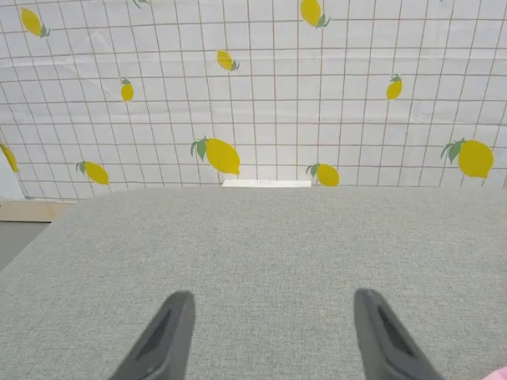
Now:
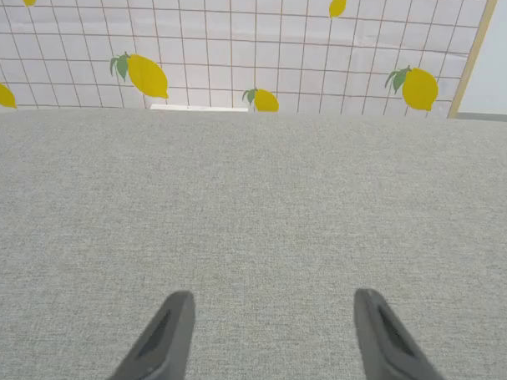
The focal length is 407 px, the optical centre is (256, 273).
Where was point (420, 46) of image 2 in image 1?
[474, 120]
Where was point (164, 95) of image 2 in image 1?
[235, 171]
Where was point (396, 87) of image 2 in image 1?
[451, 157]
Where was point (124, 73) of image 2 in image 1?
[202, 154]
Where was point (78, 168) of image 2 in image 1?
[189, 237]
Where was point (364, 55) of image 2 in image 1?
[420, 131]
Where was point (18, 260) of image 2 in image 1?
[150, 311]
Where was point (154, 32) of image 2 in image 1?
[230, 119]
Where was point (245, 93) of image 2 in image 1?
[309, 168]
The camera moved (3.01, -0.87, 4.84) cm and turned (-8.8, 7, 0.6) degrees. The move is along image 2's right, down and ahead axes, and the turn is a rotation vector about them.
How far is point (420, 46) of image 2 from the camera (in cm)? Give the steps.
In image 1: (474, 120)
Lens distortion: small
Corrected for the turn = (474, 120) rotated by (8.8, -7, -0.6) degrees = (425, 53)
Disparity in y = 53 − 46 = 7 px, too small to triangulate
Depth by eye ≈ 81.5 cm
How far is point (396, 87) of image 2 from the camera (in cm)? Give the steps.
In image 1: (451, 157)
Lens distortion: small
Corrected for the turn = (451, 157) rotated by (8.8, -7, -0.6) degrees = (400, 92)
Disparity in y = 92 − 87 = 5 px, too small to triangulate
Depth by eye ≈ 87.4 cm
